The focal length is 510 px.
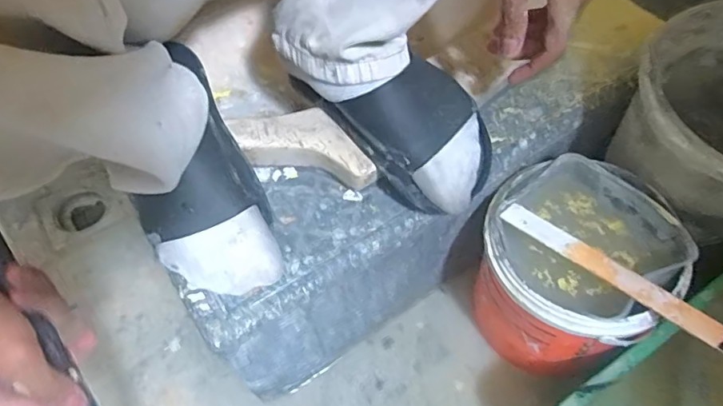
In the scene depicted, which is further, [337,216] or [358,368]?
[358,368]

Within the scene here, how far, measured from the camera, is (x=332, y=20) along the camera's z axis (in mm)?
404

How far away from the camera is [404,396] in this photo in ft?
1.931

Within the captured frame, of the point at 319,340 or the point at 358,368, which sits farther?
the point at 358,368

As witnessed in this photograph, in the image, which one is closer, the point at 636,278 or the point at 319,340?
the point at 636,278

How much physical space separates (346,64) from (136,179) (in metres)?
0.188

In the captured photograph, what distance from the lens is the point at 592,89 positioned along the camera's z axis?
0.561m

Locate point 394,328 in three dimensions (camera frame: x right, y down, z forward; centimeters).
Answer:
(4.2, 15.7, 63.1)

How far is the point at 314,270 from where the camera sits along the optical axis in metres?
0.463

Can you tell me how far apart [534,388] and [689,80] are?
1.334 feet

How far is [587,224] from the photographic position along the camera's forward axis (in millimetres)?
506

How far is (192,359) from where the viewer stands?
625 millimetres

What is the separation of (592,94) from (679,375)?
33.8cm

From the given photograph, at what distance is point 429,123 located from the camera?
1.437 feet

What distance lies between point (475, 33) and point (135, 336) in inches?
21.20

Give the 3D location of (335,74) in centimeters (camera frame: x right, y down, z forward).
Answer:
(-2.1, -10.7, 42.7)

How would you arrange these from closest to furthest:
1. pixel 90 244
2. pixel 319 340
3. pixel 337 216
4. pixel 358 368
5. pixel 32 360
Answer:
1. pixel 32 360
2. pixel 337 216
3. pixel 319 340
4. pixel 358 368
5. pixel 90 244

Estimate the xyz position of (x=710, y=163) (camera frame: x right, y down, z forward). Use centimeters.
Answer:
(29.4, -3.3, 41.8)

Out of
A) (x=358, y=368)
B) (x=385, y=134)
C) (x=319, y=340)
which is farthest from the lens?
(x=358, y=368)

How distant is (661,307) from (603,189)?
0.477ft

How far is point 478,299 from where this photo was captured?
23.59 inches

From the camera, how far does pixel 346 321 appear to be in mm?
552

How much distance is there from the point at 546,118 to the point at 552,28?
169 millimetres
